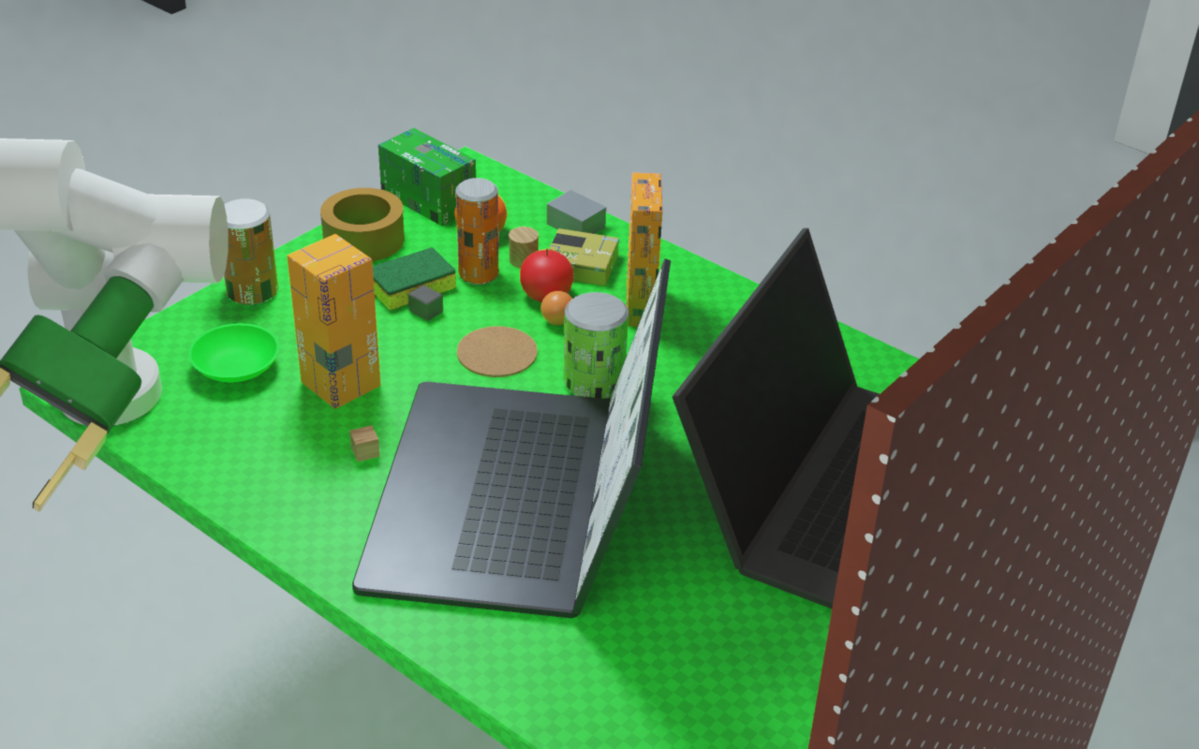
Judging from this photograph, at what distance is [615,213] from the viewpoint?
3490 millimetres

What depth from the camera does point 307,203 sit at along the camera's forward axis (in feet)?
11.437

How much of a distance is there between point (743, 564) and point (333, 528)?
43.8 centimetres

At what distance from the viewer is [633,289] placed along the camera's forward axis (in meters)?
1.959

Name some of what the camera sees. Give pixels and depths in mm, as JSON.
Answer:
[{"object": "bowl", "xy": [234, 352], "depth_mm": 1922}, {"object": "coaster", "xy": [496, 351], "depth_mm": 1939}]

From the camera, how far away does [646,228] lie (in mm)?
1903

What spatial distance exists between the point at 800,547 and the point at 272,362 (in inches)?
26.12

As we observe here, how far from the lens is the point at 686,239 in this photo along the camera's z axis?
11.216ft

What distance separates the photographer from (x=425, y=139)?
7.188ft

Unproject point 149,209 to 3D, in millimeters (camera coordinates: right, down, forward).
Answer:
(-447, -164, 1573)

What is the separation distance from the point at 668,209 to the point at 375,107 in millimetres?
817

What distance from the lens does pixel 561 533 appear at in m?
1.679

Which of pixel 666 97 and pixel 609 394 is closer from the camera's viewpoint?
pixel 609 394

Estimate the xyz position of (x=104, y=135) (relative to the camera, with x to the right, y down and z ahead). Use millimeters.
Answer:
(-1154, -558, 3693)

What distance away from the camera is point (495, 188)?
1990 mm

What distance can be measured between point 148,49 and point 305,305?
2.505 meters

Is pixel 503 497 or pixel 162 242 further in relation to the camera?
pixel 503 497

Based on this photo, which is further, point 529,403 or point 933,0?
point 933,0
